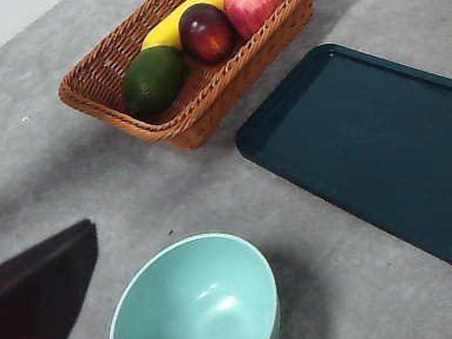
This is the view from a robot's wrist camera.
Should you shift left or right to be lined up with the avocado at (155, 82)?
left
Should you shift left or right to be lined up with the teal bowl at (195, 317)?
left
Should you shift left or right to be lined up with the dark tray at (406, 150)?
right
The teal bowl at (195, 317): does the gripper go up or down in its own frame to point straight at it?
down
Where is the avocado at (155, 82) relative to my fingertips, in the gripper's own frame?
left: 13.9cm; down: 10.0cm; forward: 41.0cm
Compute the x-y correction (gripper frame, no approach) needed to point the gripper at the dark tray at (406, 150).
right: 10.0cm; down: 13.0cm
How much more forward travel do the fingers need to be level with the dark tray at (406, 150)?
roughly 31.2cm
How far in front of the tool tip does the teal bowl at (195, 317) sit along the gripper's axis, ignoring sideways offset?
roughly 21.7cm
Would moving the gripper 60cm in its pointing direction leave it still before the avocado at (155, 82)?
nope
